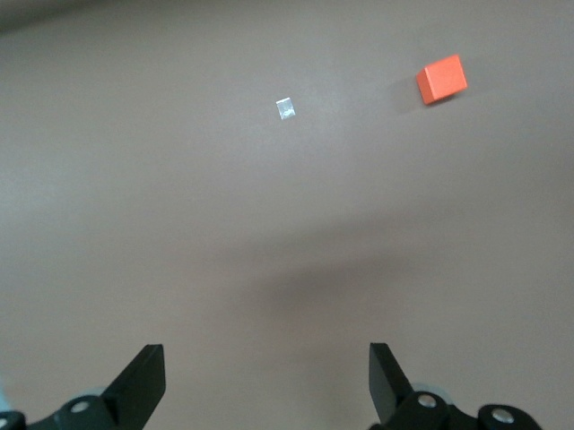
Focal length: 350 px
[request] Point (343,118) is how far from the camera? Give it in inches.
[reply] 22 in
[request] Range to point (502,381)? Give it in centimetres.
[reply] 61 cm
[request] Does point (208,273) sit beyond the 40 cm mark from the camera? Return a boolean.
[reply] true
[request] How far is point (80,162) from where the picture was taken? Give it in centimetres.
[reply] 60 cm
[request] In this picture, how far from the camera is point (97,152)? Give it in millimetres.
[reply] 597 mm
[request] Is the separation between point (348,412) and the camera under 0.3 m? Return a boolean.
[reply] false
